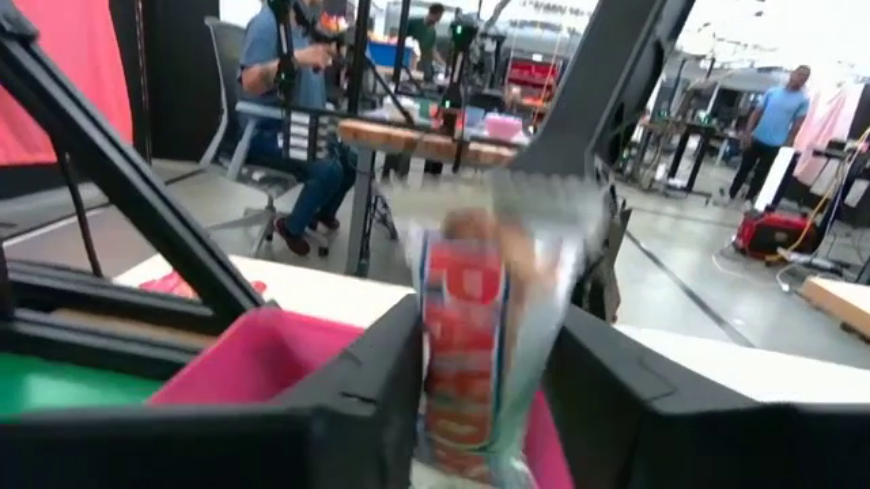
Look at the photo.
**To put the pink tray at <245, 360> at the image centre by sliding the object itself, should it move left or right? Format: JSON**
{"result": "right"}

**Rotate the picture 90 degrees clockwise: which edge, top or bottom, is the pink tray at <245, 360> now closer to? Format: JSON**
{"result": "top"}

